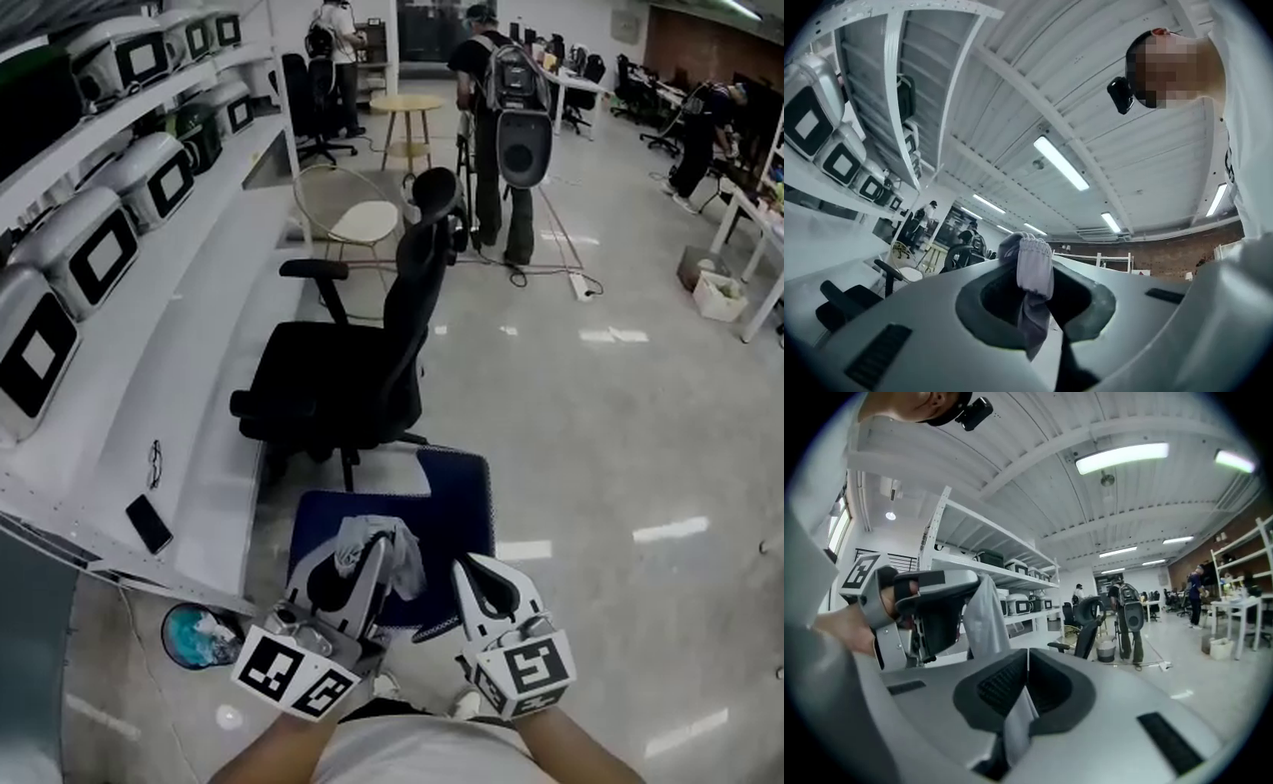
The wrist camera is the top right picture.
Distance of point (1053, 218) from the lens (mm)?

Approx. 4124 millimeters.

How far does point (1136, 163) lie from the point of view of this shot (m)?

Approx. 1.625 meters.

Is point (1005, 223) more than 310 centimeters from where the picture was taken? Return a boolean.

True

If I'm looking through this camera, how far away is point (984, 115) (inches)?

Approx. 71.5 inches.

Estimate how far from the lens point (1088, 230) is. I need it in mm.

Approx. 4124 millimeters.

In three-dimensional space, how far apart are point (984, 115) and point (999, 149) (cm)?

Approx. 73.4 centimeters.

